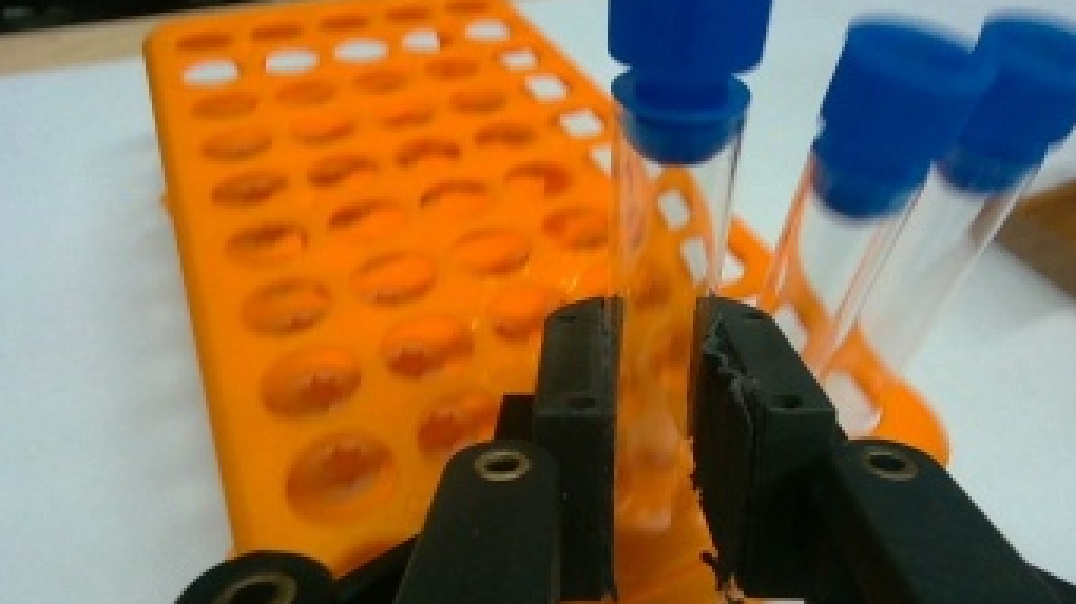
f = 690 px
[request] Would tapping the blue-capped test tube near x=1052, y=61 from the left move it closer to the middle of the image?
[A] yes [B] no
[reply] B
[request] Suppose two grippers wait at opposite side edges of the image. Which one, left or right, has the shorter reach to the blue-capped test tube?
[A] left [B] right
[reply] B
